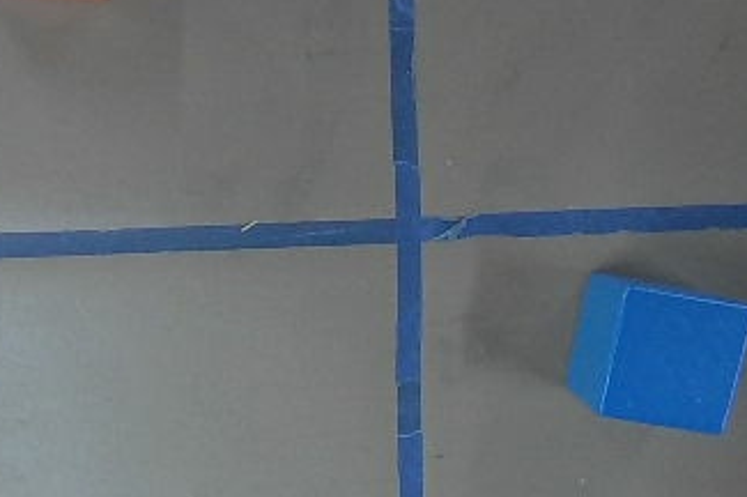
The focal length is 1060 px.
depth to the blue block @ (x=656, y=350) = 386mm.
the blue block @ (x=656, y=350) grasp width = 65mm.
